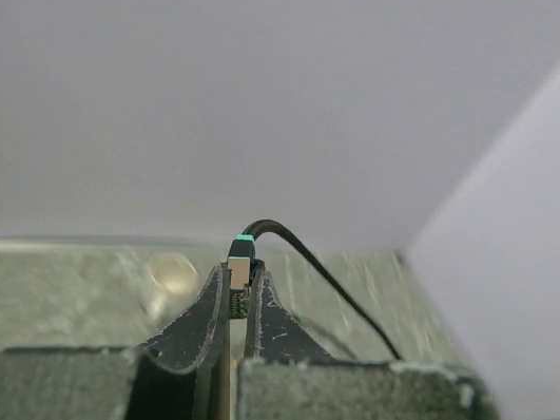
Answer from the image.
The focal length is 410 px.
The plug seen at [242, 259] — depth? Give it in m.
~0.146 metres.

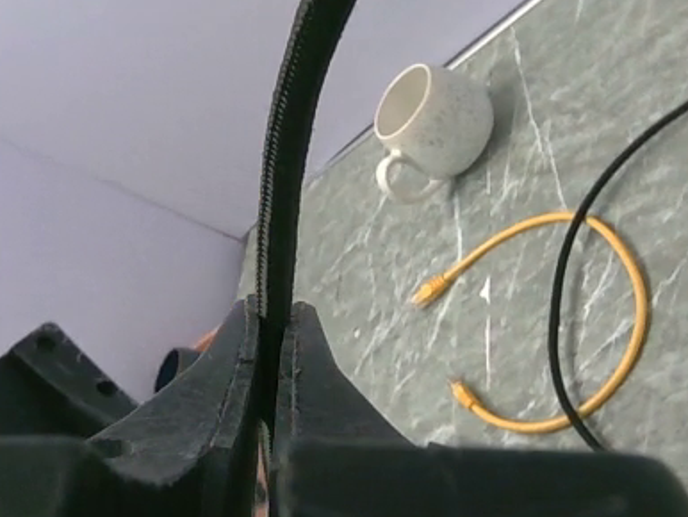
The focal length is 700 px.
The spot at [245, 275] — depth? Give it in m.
~1.065 metres.

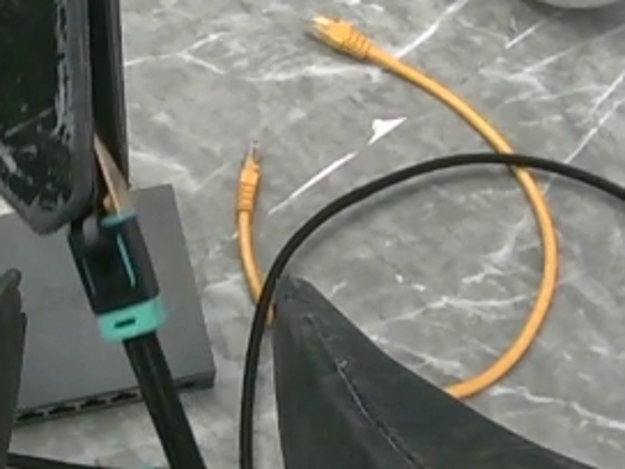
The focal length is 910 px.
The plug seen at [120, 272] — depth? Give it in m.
~0.159 metres.

